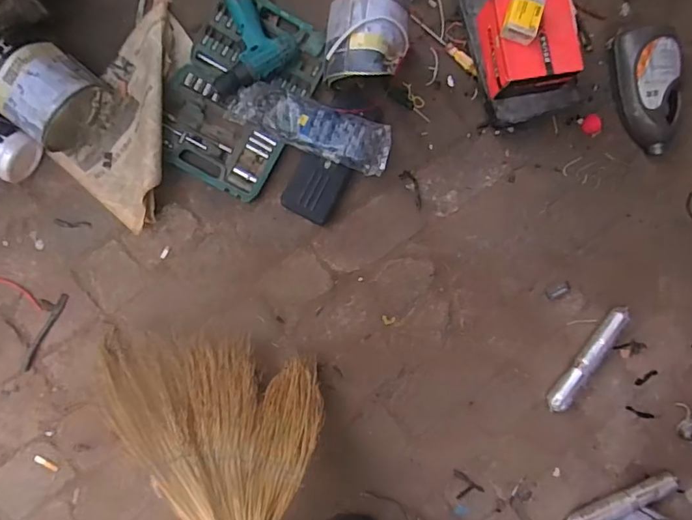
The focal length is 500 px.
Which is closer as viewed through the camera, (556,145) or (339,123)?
(339,123)

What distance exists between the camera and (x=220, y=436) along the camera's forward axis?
31.32 inches

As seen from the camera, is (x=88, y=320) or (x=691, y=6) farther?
(x=691, y=6)

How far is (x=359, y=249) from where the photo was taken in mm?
1055

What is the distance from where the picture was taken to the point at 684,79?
1125 mm

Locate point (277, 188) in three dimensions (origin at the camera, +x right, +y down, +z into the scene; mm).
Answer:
(-137, -143, 1027)

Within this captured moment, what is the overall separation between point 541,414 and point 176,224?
0.872 meters

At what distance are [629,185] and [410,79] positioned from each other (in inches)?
21.00

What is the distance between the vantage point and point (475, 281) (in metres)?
1.072

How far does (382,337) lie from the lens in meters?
1.053

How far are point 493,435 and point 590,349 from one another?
27.9 centimetres

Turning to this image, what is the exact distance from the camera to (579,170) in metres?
1.091

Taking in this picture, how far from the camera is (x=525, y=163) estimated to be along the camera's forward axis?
42.87 inches

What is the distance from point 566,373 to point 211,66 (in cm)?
98.0

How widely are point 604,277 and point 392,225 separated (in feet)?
1.600

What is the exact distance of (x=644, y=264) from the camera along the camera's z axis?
109.2 centimetres

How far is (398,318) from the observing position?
1058mm

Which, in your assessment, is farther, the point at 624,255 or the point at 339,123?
the point at 624,255

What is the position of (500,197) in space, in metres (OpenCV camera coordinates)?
(0.336, -0.134, 1.083)

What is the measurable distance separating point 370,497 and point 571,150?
0.863 meters

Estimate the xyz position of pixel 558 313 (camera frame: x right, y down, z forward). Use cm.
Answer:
(47.0, 11.8, 108.5)
